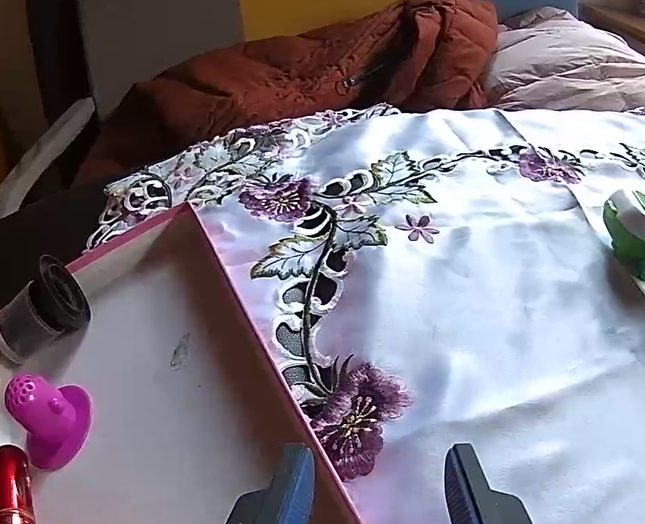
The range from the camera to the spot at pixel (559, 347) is 22 centimetres.
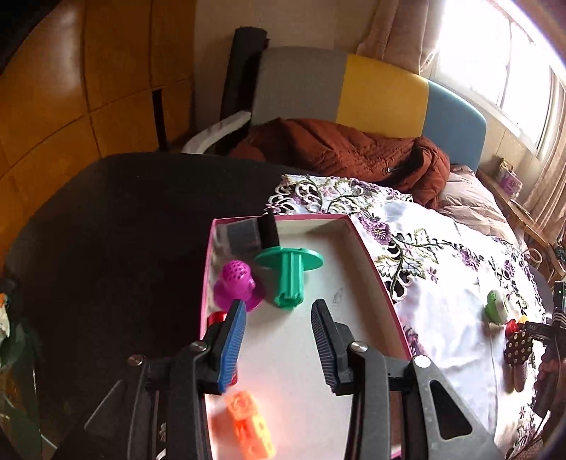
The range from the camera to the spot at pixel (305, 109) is 78 centimetres.
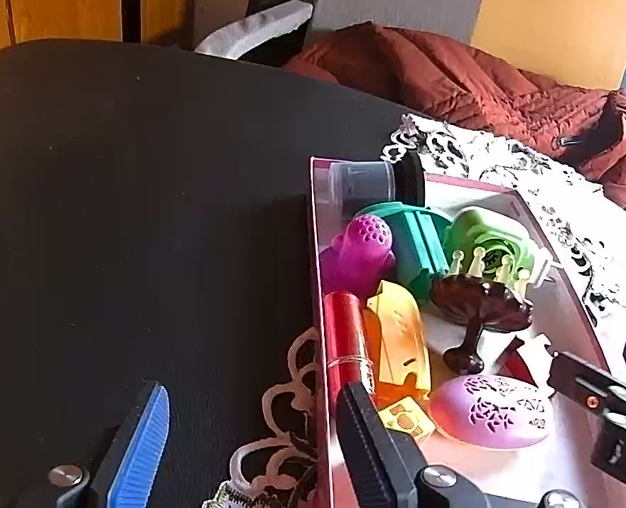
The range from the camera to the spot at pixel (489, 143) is 45 centimetres.
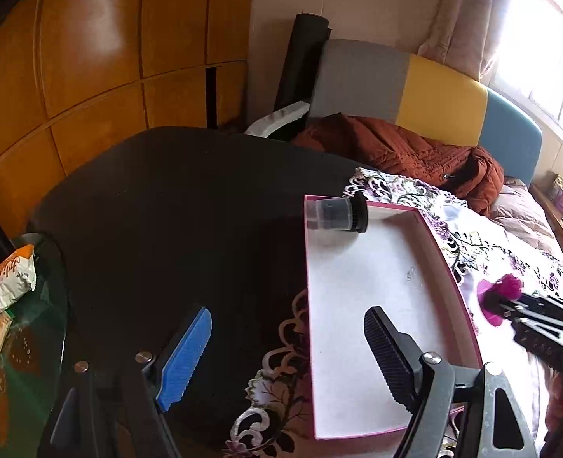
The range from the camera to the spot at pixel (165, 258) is 28 centimetres.
